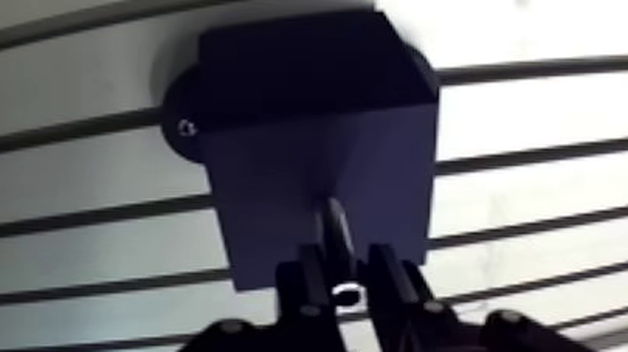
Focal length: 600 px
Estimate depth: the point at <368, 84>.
19.2 centimetres
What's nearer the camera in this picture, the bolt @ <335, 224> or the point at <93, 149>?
the bolt @ <335, 224>
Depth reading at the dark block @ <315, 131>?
18.5 centimetres
